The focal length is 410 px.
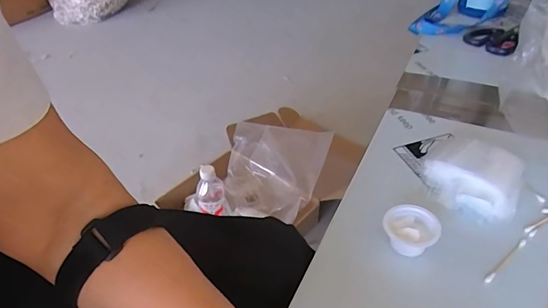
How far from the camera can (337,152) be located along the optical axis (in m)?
1.199

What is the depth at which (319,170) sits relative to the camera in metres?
1.013

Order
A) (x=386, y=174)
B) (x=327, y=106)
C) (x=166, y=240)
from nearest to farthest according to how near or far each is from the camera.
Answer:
(x=166, y=240)
(x=386, y=174)
(x=327, y=106)

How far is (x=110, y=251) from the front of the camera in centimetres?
26.6

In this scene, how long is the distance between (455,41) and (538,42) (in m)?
0.251

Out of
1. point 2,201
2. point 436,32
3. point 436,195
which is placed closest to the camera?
point 2,201

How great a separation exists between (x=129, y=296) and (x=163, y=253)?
0.035 m

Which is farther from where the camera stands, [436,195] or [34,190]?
[436,195]

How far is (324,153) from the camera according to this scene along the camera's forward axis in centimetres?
102.4

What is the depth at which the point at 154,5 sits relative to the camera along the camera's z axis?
79.43 inches

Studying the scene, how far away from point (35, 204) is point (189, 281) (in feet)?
0.360

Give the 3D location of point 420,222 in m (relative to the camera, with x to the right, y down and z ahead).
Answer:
(0.150, 0.070, 0.418)

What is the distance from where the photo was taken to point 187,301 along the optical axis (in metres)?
0.271

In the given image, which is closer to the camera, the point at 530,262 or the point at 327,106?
the point at 530,262

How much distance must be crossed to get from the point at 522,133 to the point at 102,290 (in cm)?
54.2

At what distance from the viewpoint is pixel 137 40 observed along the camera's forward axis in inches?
80.28

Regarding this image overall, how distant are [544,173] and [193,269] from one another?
422 mm

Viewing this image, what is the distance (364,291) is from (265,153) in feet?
2.388

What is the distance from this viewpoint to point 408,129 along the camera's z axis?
1.866 ft

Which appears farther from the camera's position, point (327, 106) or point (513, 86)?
point (327, 106)

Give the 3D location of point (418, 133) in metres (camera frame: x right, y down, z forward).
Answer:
(0.197, -0.028, 0.556)

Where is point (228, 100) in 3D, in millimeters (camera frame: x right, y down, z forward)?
(-210, -244, 1862)

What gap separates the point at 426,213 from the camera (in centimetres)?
41.9
